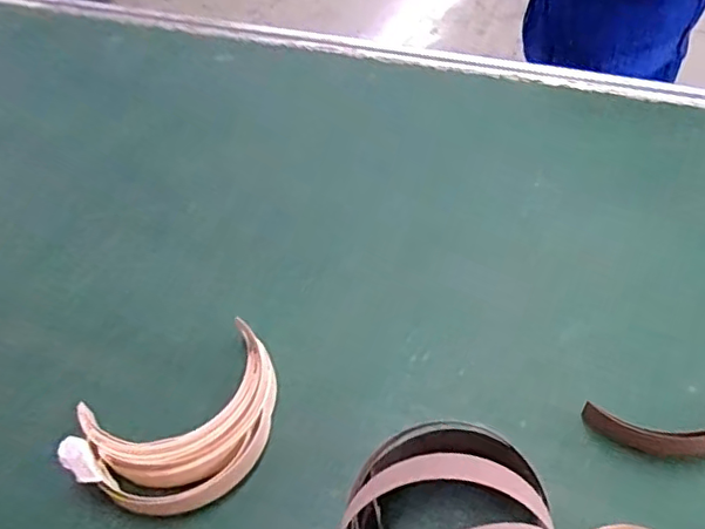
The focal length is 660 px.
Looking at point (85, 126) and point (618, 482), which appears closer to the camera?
point (618, 482)

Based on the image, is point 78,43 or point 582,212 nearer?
point 582,212

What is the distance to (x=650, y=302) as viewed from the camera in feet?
1.97

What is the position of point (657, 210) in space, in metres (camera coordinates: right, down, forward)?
(0.338, -0.060, 0.690)

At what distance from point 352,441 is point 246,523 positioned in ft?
0.34

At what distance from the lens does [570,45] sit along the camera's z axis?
1.03 meters

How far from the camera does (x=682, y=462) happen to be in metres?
0.47

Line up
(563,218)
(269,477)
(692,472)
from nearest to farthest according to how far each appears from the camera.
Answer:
(692,472) → (269,477) → (563,218)

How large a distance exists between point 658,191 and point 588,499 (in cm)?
38.2

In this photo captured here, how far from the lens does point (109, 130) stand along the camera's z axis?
0.89 m

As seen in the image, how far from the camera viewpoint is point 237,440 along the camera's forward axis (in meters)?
0.54

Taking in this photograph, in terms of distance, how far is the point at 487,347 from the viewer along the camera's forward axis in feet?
1.96

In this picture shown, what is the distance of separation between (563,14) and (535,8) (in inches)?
3.97

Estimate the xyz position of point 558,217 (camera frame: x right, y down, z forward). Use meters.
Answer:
(0.228, -0.052, 0.700)

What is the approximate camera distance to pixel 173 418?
0.62m

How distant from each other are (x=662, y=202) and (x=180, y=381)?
536 millimetres

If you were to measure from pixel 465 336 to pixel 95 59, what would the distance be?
77.3 cm

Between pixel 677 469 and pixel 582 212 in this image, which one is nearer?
pixel 677 469

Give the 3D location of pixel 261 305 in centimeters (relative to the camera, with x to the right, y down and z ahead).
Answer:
(-8.9, 4.2, 67.4)

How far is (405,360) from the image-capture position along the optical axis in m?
0.61

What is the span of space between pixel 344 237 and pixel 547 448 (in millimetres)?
324

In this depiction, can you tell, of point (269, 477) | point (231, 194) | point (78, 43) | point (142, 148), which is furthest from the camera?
point (78, 43)

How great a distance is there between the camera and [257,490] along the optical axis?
540 mm
